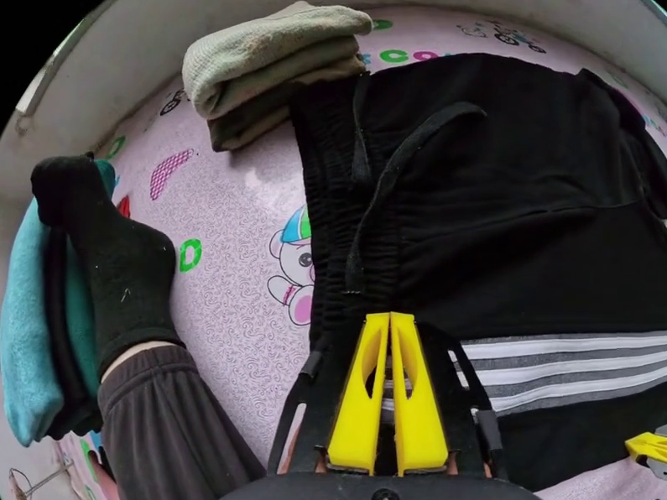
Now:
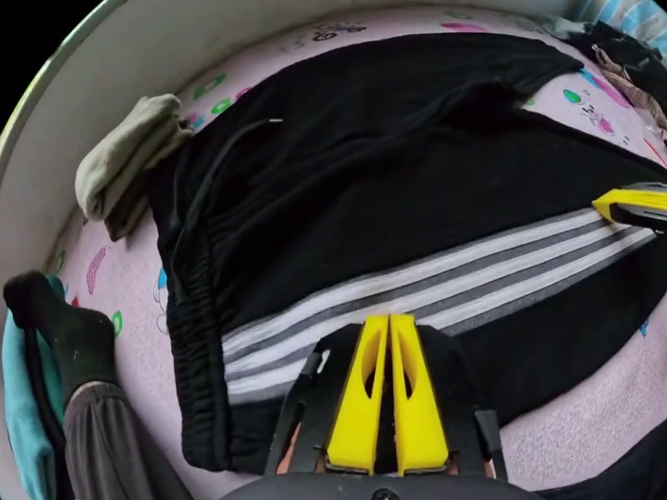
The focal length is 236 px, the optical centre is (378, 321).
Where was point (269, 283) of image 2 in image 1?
[469, 307]
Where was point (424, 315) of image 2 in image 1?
[566, 380]
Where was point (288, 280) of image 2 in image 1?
[488, 312]
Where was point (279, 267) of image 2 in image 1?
[482, 294]
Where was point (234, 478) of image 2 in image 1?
hidden
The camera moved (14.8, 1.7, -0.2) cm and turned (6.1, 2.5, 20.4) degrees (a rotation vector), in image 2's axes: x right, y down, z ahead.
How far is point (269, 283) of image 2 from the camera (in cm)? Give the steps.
Same point in image 1: (469, 307)
Lens distortion: too large to triangulate
Depth ≈ 18.2 cm
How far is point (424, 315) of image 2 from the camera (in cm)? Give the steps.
Same point in image 1: (566, 380)
Lens distortion: too large to triangulate
Depth ≈ 18.1 cm
